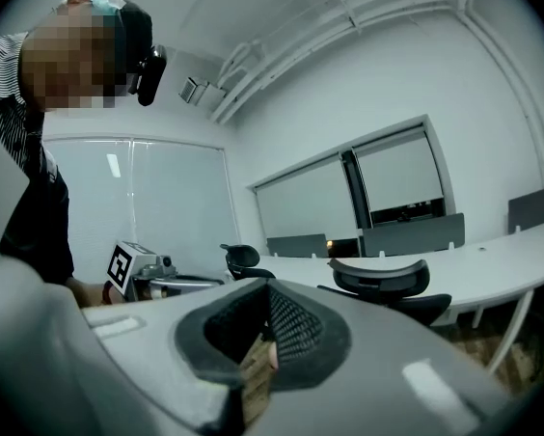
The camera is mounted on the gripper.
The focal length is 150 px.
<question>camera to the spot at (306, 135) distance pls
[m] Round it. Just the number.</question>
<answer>1.4</answer>
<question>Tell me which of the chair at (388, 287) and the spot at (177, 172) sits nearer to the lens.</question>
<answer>chair at (388, 287)</answer>
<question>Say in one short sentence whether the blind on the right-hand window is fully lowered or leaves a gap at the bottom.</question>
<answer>It leaves a gap at the bottom.</answer>
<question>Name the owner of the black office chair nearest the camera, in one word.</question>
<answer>Unknown</answer>
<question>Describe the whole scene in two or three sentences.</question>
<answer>This is a wide-angle view of a white-walled office with pale desks, grey dividers, dark office chairs and windows with blinds. On the left, a person in dark clothing with a blurred face and a head-mounted device leans over a white surface, near a device with a black-and-white square marker. Dark gripper fingers with a mesh-like texture are in the foreground, with pipes running along the ceiling above.</answer>
